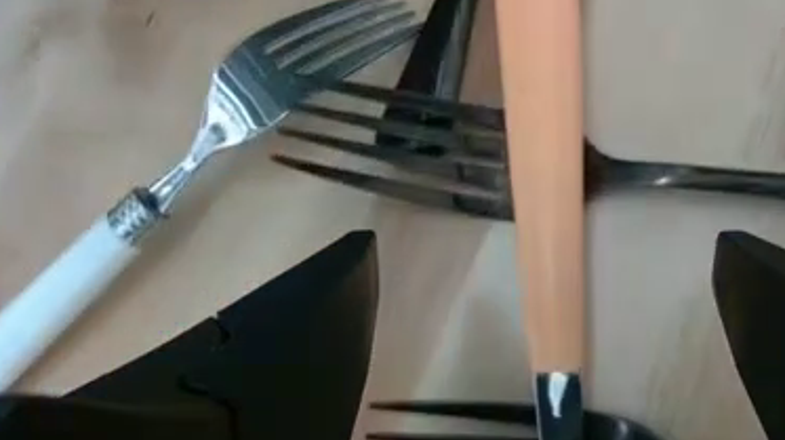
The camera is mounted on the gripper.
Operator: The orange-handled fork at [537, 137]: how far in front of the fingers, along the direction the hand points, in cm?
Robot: I'd say 4.0 cm.
